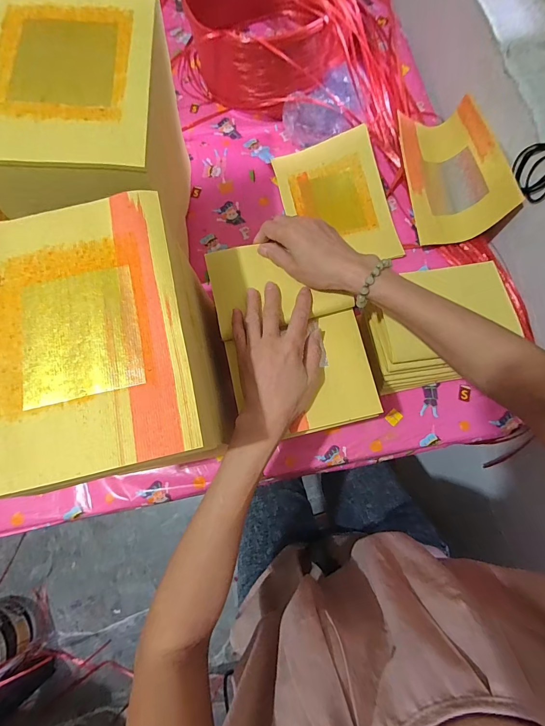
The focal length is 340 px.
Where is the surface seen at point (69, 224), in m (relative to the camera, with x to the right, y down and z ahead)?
(-0.178, -0.122, 0.301)

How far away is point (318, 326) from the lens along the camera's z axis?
0.41 metres

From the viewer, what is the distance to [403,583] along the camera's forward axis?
0.965ft

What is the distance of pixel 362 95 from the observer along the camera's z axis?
0.56 metres

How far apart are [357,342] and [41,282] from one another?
12.42 inches

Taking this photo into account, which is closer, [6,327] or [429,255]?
[6,327]

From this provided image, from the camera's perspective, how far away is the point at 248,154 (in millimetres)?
604

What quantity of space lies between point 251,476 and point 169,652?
0.15 meters

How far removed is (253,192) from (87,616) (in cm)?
133.7

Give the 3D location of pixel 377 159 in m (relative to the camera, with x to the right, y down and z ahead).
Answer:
(0.179, -0.345, 0.582)

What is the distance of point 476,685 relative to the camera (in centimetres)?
19.4

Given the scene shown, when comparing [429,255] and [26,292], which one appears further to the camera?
[429,255]

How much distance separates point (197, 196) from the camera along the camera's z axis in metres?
0.59

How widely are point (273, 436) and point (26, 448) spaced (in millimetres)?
203

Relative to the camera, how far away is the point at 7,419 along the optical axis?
25.4 centimetres

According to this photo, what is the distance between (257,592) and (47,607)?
3.337 ft

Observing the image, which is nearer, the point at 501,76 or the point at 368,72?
the point at 501,76

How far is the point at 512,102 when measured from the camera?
18.54 inches

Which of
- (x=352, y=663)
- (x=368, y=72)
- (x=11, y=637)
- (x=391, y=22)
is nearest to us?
(x=352, y=663)

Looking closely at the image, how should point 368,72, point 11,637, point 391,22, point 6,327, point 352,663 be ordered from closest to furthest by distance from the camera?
point 352,663 < point 6,327 < point 368,72 < point 391,22 < point 11,637

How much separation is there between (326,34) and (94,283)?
55.0cm

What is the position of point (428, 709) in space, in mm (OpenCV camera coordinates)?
(85, 190, 188)

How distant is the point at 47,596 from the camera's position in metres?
1.11
